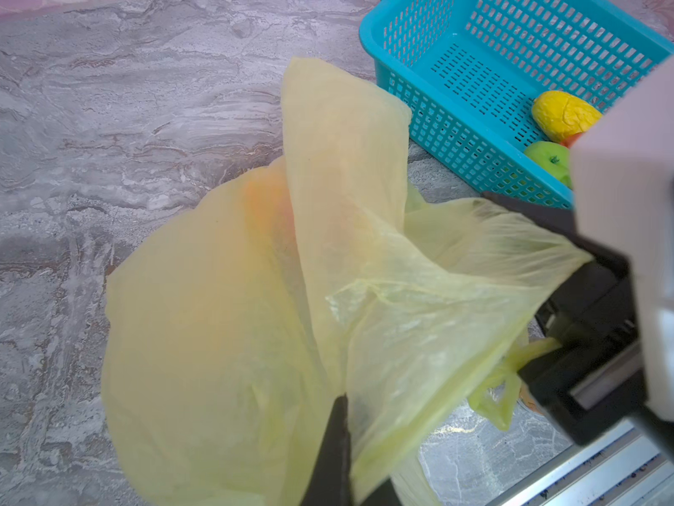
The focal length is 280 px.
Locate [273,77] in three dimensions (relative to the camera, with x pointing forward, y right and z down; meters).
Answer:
(0.386, -0.085, -0.222)

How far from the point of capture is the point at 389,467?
0.066 metres

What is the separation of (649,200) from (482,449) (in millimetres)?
317

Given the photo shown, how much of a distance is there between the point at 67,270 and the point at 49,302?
0.032 m

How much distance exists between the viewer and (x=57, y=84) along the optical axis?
1.200 feet

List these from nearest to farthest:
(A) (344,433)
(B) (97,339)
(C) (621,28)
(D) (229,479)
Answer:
1. (A) (344,433)
2. (D) (229,479)
3. (B) (97,339)
4. (C) (621,28)

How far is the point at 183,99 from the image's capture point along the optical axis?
1.212 ft

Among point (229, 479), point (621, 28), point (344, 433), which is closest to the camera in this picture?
point (344, 433)

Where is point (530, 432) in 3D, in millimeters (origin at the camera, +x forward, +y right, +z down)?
(289, 202, 175)

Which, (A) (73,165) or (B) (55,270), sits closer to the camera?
(B) (55,270)

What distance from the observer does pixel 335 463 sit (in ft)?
0.215

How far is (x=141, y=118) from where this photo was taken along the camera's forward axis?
360mm

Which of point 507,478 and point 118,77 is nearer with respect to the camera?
point 507,478

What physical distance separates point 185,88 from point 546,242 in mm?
430

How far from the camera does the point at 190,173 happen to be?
34.4 centimetres

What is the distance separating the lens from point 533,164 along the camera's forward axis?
248 millimetres

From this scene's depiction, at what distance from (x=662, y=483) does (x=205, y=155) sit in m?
0.603

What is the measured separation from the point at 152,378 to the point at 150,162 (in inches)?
8.83

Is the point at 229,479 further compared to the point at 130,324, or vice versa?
the point at 130,324

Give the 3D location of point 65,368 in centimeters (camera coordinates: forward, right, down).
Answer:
(28.4, -25.6, 10.2)

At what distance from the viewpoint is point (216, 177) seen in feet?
1.129

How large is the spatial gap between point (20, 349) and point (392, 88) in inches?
17.52

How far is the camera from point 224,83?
0.380 m
